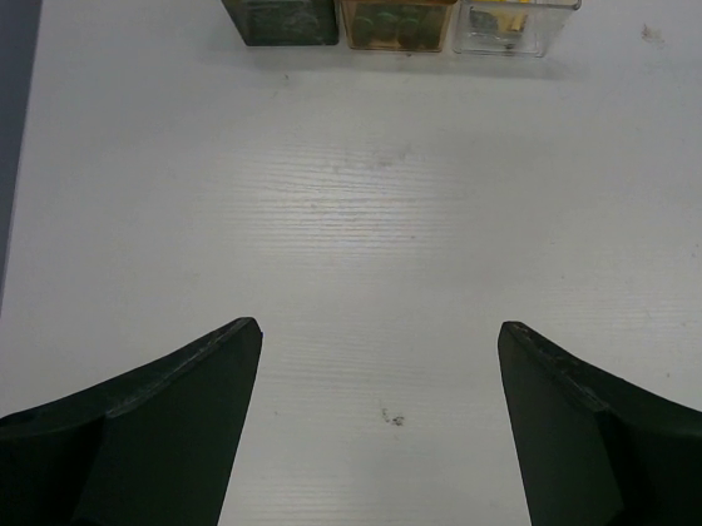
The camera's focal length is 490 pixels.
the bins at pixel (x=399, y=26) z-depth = 35.0 cm.
